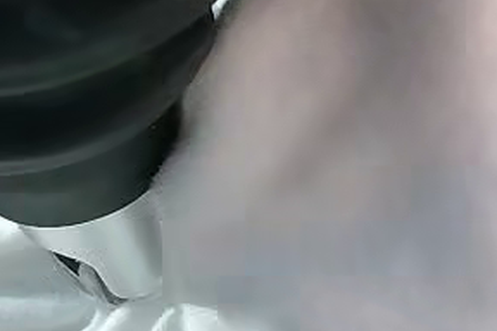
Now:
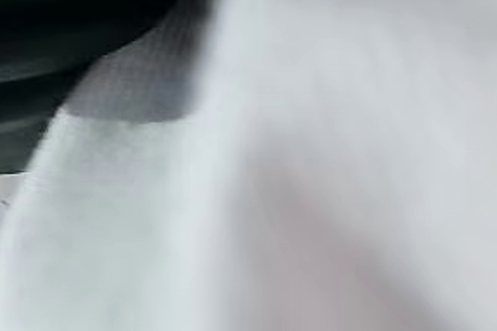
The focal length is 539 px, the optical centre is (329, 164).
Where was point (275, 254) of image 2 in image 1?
out of view
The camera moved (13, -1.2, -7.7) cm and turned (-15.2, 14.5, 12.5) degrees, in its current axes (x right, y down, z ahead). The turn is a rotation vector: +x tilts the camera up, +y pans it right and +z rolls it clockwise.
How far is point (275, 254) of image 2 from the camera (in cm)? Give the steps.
In image 1: out of view, so can't triangulate
Estimated depth ≈ 7.2 cm
